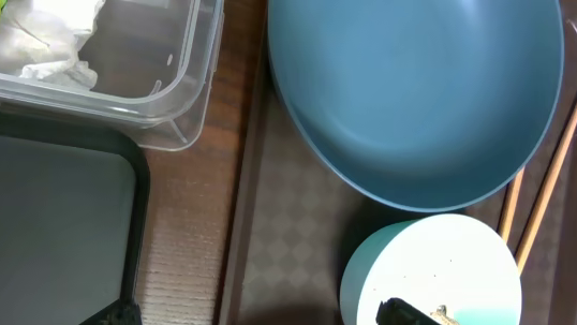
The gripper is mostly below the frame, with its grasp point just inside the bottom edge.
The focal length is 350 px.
Relative to my gripper, is the free wood strip at [552, 182] on the left or the right?
right
How far must I push the gripper forward so the fingertips line up with the free wood strip at [552, 182]? Give it in mm. Number only.
189
